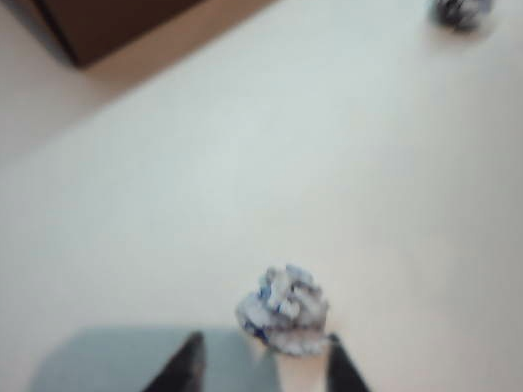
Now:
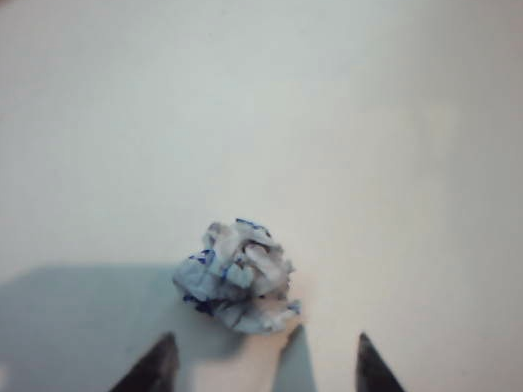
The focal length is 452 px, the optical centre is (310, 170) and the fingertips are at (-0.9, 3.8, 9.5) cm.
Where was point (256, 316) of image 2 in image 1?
[300, 342]
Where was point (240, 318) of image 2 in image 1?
[288, 342]
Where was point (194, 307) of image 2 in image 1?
[252, 333]
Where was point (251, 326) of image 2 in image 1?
[296, 349]
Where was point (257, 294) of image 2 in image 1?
[301, 324]
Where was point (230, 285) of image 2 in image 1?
[282, 315]
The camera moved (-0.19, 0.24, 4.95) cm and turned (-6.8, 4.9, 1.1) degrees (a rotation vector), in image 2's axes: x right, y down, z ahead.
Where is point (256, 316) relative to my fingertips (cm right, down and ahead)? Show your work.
Same point in image 1: (300, 342)
Lens distortion: small
With the camera's turn undone = (300, 342) rotated by (6.8, -4.9, -1.1) degrees = (265, 284)
Disparity in y = 284 - 316 = -32 px
Pixels from centre = 284 - 170 = 114 px
Depth = (focal length * move down - pixels from centre * move ahead) / disparity = (452 * 0.24 - 114 * 4.95) / (-32) = (108.48 - 564.3) / (-32) = -455.82 / (-32) = 14.2 cm
Right of the camera = (x - centre x) * depth / focal length = (256 - 310) * 14.2 / 452 = -1.7 cm
Down from the camera = (y - centre y) * depth / focal length = (316 - 170) * 14.2 / 452 = 4.6 cm
From the fingertips = (right, down, depth) - fingertips = (-1.7, 4.6, 14.2) - (-0.9, 3.8, 9.5) = (-0.8, 0.8, 4.7) cm
Would closing now pinch that exact spot? no
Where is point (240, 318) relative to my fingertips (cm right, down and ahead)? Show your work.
Same point in image 1: (288, 342)
Lens distortion: small
With the camera's turn undone = (288, 342) rotated by (6.8, -4.9, -1.1) degrees = (253, 285)
Disparity in y = 285 - 318 = -33 px
Pixels from centre = 285 - 170 = 115 px
Depth = (focal length * move down - pixels from centre * move ahead) / disparity = (452 * 0.24 - 115 * 4.95) / (-33) = (108.48 - 569.25) / (-33) = -460.77 / (-33) = 14.0 cm
Right of the camera = (x - centre x) * depth / focal length = (240 - 310) * 14.0 / 452 = -2.2 cm
Down from the camera = (y - centre y) * depth / focal length = (318 - 170) * 14.0 / 452 = 4.6 cm
From the fingertips = (right, down, depth) - fingertips = (-2.2, 4.6, 14.0) - (-0.9, 3.8, 9.5) = (-1.3, 0.8, 4.5) cm
Would closing now pinch that exact spot? no
